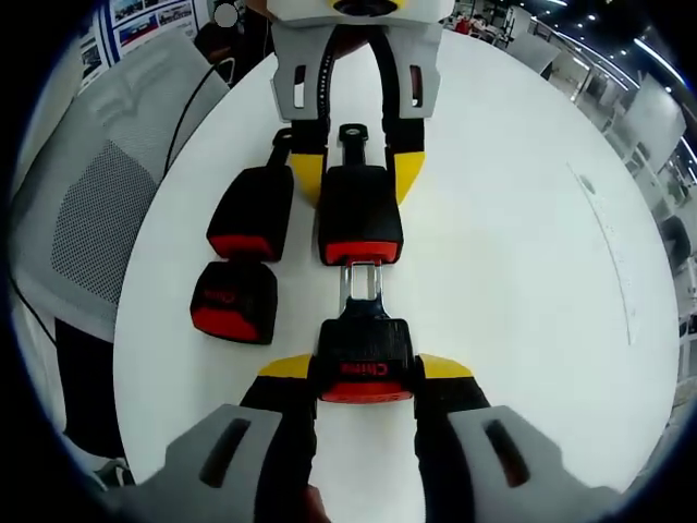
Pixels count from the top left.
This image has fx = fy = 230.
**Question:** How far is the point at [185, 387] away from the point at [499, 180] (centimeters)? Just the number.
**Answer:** 34.2

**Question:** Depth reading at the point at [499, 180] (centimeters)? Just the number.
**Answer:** 20.6

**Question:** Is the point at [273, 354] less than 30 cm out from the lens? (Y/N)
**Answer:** Y.

